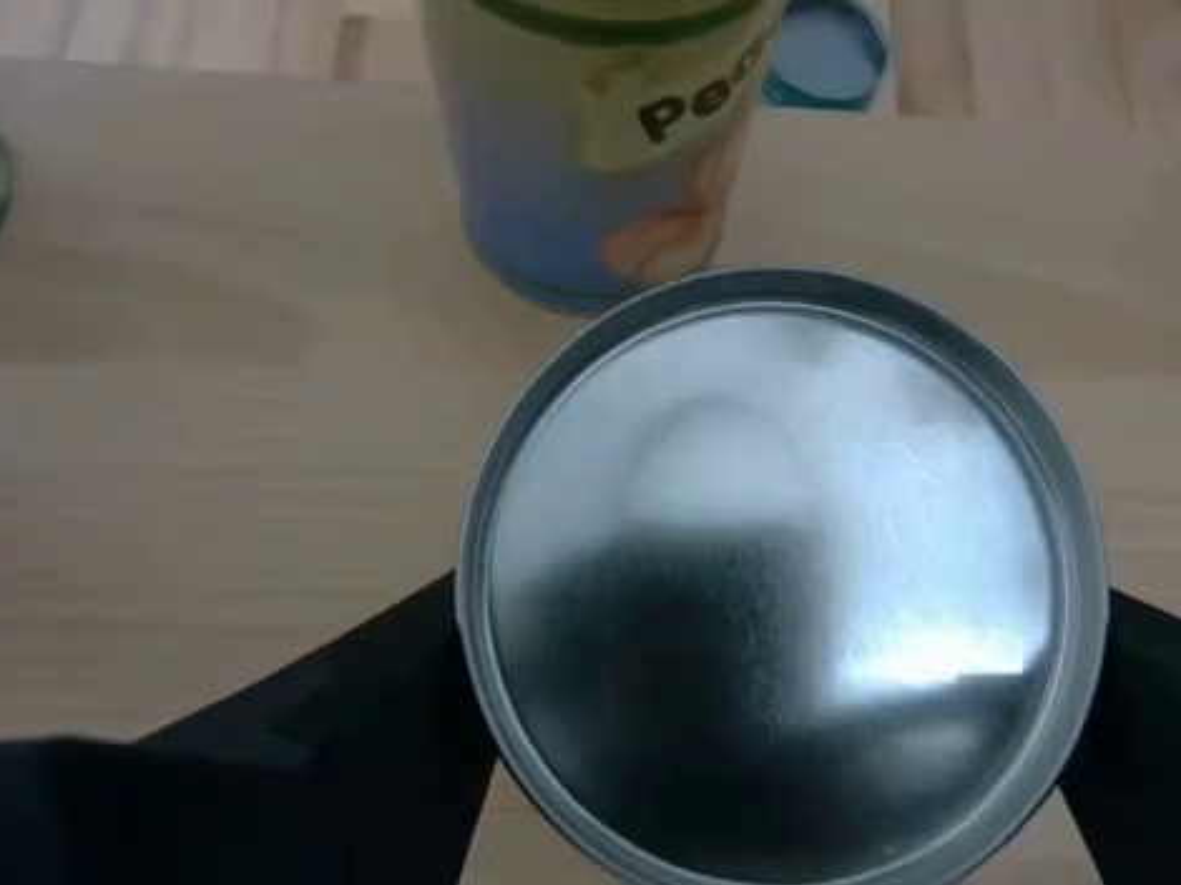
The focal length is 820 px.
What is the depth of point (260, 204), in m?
0.197
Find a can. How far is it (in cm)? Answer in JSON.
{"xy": [777, 584], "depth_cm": 8.6}
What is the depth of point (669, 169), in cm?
15.0
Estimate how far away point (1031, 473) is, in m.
0.089
